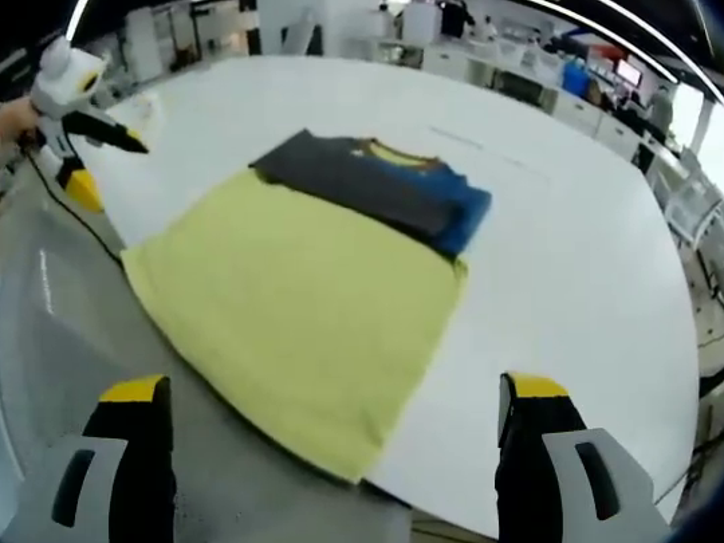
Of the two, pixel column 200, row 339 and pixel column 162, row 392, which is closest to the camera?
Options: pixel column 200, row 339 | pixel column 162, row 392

pixel column 162, row 392

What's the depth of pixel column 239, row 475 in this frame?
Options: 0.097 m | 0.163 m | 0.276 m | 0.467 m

0.163 m

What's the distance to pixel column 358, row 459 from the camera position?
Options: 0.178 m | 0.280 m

0.178 m

